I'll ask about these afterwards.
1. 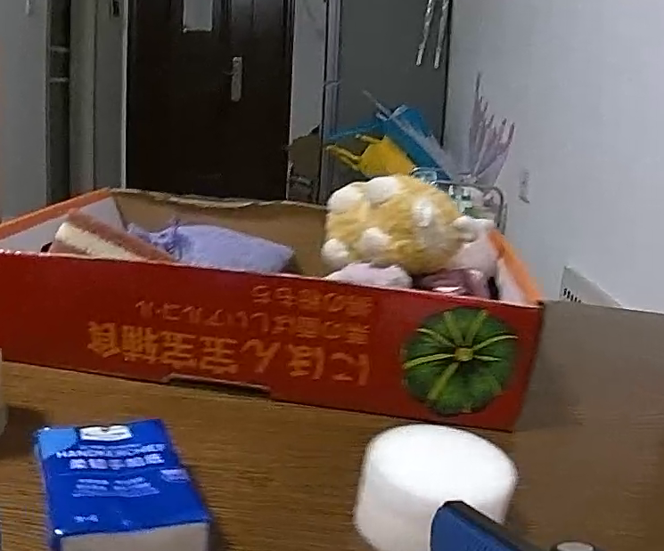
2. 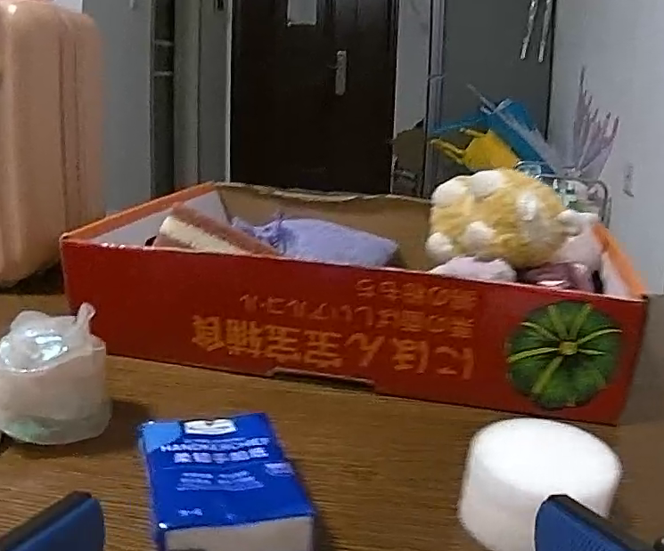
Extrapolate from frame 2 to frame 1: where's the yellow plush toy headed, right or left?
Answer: left
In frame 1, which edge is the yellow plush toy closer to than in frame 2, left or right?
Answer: left
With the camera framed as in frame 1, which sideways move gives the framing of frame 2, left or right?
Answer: left
